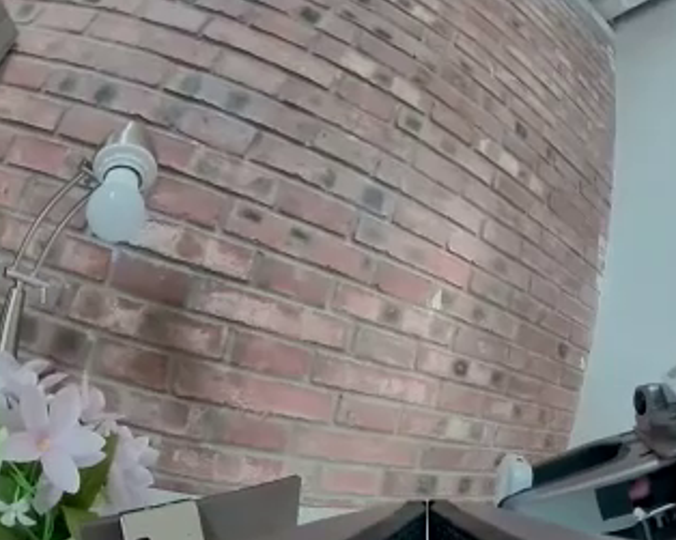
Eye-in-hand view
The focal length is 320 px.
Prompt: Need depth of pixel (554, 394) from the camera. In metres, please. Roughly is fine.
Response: Approximately 0.63 metres.

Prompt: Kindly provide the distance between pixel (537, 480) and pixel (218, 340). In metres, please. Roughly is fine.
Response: About 0.43 metres apart.

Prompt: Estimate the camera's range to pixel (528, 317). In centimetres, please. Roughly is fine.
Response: The camera is 63 centimetres from pixel (528, 317).

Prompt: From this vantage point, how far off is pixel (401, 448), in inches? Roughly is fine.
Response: Its depth is about 20 inches.

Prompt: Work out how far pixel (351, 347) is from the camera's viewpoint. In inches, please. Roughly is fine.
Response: It's roughly 20 inches from the lens.

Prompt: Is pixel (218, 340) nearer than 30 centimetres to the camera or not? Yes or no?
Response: No.

